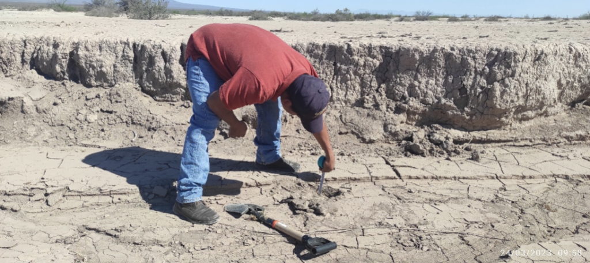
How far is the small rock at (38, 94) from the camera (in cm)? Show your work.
Opposite edges: (27, 93), (47, 93)
True size ≈ 19.4 cm
Size in pixels = 47 - 27 = 20 px
Focal length ≈ 470 px
Distance from the camera = focal length * true size / size in pixels = 470 * 19.4 / 20 = 455.9 cm
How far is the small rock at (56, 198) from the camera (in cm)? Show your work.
Opposite edges: (46, 203), (66, 189)
True size ≈ 16.8 cm
Size in pixels = sqrt((66 - 46)^2 + (203 - 189)^2) = 24 px
Distance from the camera = focal length * true size / size in pixels = 470 * 16.8 / 24 = 329.0 cm
